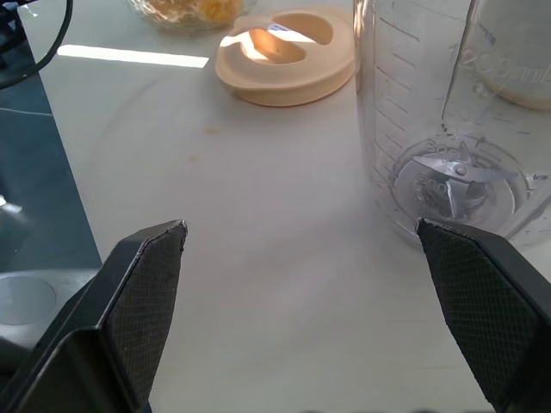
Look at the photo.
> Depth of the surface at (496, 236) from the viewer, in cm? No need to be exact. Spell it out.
Eight centimetres.
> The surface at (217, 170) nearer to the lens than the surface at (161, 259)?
Nope.
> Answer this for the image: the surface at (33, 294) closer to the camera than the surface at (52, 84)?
Yep.
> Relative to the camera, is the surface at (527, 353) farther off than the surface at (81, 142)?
Nope.
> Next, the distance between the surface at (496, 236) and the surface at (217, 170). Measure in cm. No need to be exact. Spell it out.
Twenty-one centimetres.
